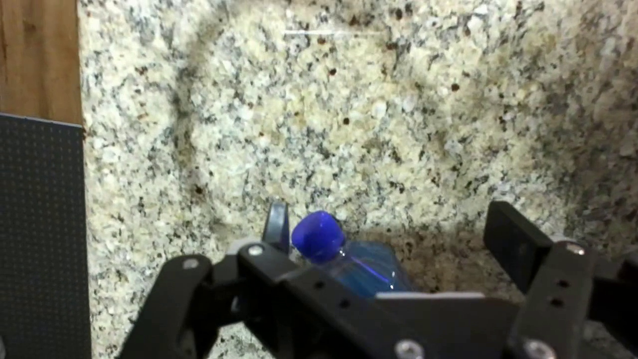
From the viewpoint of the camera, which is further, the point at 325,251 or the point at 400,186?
the point at 400,186

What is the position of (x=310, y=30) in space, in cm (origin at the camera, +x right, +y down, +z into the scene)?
(-0.7, -9.4, 22.9)

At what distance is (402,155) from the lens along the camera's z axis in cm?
25.5

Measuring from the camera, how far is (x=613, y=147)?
0.257 metres

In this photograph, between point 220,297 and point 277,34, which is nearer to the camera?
point 220,297

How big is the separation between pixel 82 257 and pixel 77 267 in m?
0.045

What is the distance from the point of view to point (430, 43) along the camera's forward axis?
23.3cm

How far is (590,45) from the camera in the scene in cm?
23.5

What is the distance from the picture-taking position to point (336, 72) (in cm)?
23.7

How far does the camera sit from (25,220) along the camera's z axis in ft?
3.481

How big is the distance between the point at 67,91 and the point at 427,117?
44.63 inches

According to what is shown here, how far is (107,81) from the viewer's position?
0.772ft

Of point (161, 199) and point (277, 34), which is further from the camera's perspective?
point (161, 199)

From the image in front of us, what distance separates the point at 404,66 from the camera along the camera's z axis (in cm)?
23.7

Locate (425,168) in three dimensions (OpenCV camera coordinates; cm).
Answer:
(7.4, -0.8, 25.8)

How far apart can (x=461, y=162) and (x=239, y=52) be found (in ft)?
0.551

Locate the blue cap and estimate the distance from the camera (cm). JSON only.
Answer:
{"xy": [319, 236], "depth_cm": 22.9}

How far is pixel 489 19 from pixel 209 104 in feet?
0.612
